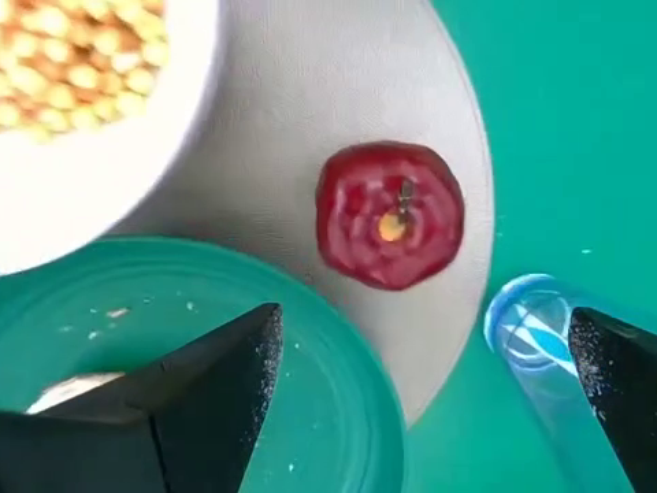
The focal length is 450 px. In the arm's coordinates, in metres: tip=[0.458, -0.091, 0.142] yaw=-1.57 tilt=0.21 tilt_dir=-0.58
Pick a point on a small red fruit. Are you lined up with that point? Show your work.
Small red fruit: at (393, 217)
Going straight down, the gripper lands at: (399, 274)
Error right in the image ≈ -0.003 m
Error up in the image ≈ 0.021 m
Image right, in the arm's axes = (cos(yaw), sin(yaw)) = (cos(-1.57), sin(-1.57)) = (0.001, -1.000)
Image up, in the arm's axes = (-sin(yaw), cos(yaw)) = (1.000, 0.001)
Move = error right × image right + error up × image up = -0.003 × (0.001, -1.000) + 0.021 × (1.000, 0.001) = (0.021, 0.003) m
New position = tip + move = (0.458, -0.091) + (0.021, 0.003) = (0.479, -0.088) m
Distance to move = √(0.021² + 0.003²) = 0.021 m
Lined up (within 0.02 m)? 0.021 ≥ 0.02, so no
